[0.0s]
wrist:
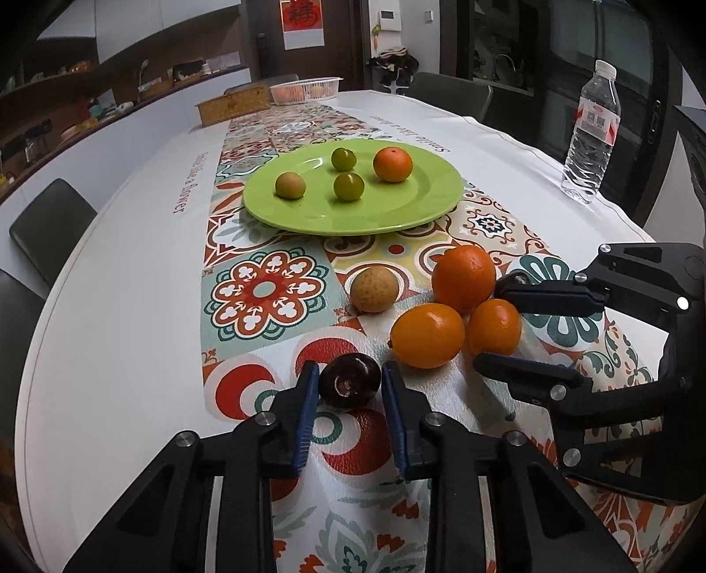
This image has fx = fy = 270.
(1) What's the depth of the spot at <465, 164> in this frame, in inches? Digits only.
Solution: 12
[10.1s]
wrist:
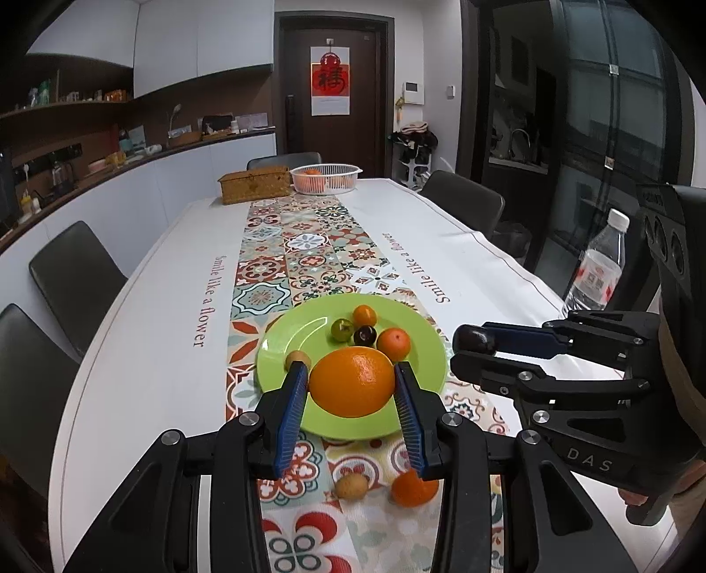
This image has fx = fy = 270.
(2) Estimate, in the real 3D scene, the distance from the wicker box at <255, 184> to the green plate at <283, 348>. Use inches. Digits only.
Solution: 30
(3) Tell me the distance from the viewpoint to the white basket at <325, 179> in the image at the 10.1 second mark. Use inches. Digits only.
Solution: 33
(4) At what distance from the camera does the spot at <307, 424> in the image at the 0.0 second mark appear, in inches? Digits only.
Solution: 4
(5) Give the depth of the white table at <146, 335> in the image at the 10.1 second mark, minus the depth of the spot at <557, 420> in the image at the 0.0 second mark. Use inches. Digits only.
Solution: 11
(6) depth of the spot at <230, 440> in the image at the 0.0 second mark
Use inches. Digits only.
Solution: 3
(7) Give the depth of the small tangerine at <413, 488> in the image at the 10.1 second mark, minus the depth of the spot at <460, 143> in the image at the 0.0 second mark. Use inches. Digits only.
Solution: -8
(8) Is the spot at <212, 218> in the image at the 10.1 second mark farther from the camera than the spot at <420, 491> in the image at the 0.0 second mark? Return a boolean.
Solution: true
